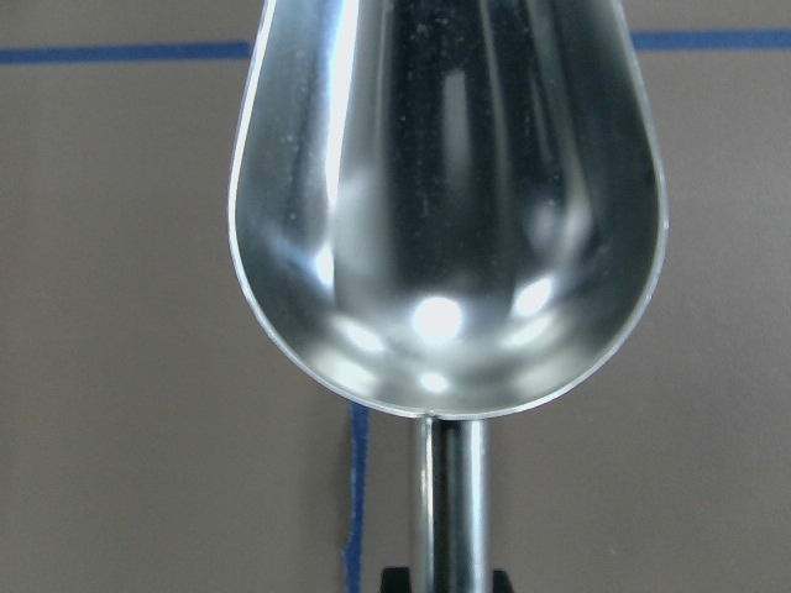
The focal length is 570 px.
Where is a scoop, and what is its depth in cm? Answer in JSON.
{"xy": [449, 216], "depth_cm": 15.3}
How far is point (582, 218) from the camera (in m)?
0.145
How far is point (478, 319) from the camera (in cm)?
14.7
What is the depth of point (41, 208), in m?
0.321
